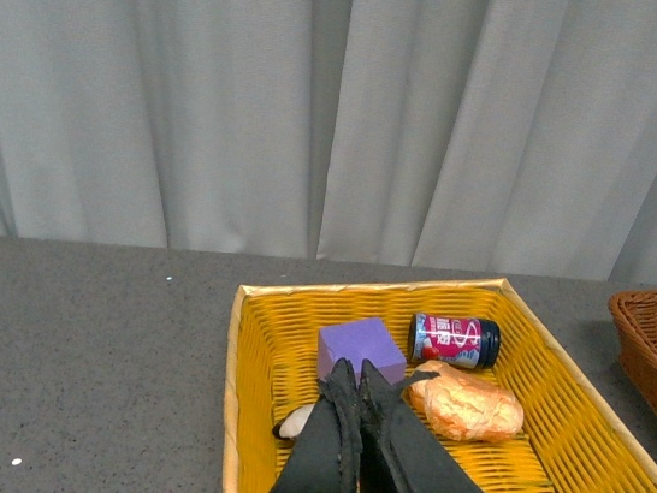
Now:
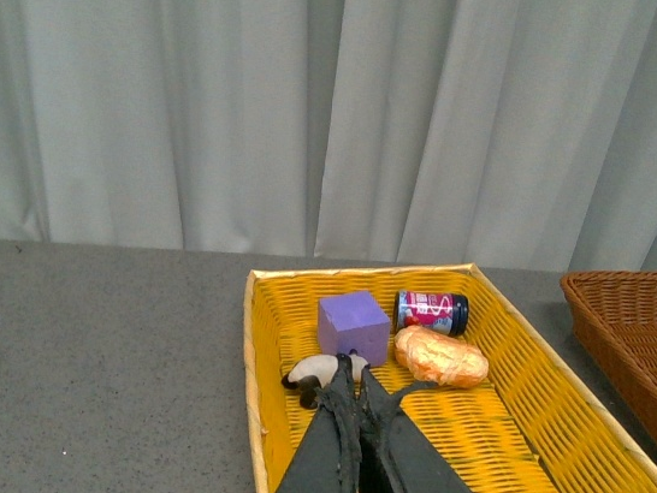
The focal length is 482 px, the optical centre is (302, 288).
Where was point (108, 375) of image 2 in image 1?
[66, 416]
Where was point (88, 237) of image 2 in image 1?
[59, 232]
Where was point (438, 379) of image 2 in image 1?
[463, 435]
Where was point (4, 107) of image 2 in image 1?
out of view
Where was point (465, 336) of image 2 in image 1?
[493, 370]
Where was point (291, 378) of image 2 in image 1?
[283, 432]
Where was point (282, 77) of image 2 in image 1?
[280, 48]
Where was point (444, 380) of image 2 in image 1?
[470, 436]
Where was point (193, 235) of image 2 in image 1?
[178, 231]
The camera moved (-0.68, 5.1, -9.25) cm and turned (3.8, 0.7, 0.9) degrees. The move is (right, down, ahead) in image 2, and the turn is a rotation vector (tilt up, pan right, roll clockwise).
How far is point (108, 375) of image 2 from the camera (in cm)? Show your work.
Same point in image 1: (66, 416)
Lens distortion: small
With the camera's turn undone = (66, 416) rotated by (-3.8, -0.7, -0.9) degrees = (56, 456)
Disparity in y = 456 − 375 = 81 px
Pixels from centre = 456 − 288 = 168 px
Depth = (focal length × move down − pixels from centre × move ahead) ÷ disparity = (482 × 5.1 − 168 × (-9.25)) ÷ 81 = (2458.2 − (-1554)) ÷ 81 = 4012.2 ÷ 81 = 49.5 cm
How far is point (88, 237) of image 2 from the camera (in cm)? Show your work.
Same point in image 1: (59, 232)
Lens distortion: small
With the camera's turn undone = (59, 232) rotated by (-3.8, -0.7, -0.9) degrees = (52, 268)
Disparity in x = 52 − 88 = -36 px
Pixels from centre = 52 − 302 = -250 px
Depth = (focal length × move right − pixels from centre × move ahead) ÷ disparity = (482 × (-0.68) − (-250) × (-9.25)) ÷ (-36) = (-327.76 − 2312.5) ÷ (-36) = -2640.26 ÷ (-36) = 73.3 cm
